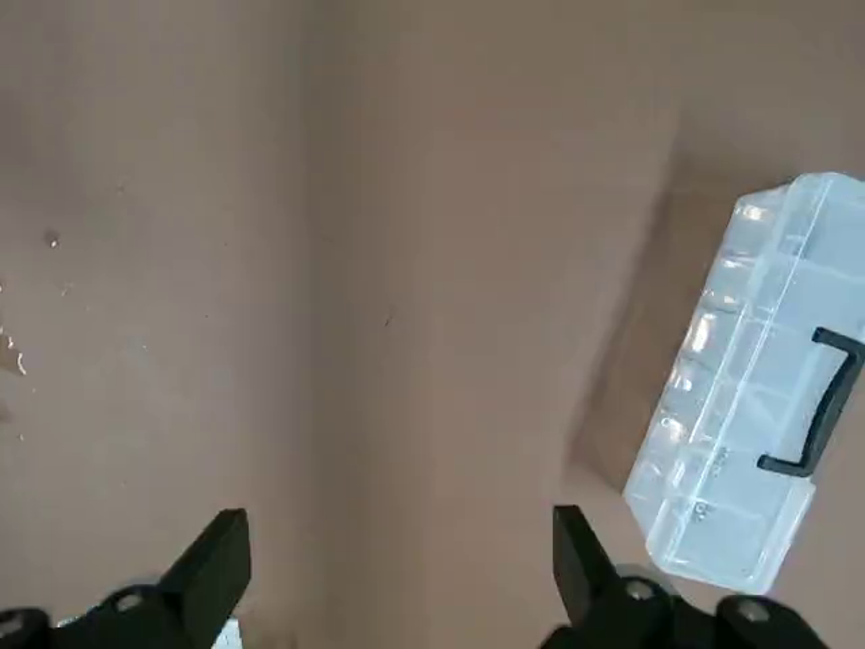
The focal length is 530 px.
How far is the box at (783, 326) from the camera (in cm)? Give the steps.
Actual span ~ 37.3 cm
Endpoints: (684, 578), (843, 176)
Span in the image = sqrt((843 - 684)**2 + (578 - 176)**2) = 432 px
Depth = focal length * actual span / span in the image = 530 * 37.3 / 432 = 45.8 cm
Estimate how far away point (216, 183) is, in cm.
53.6
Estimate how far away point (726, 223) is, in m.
0.522
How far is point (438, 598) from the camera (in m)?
0.606
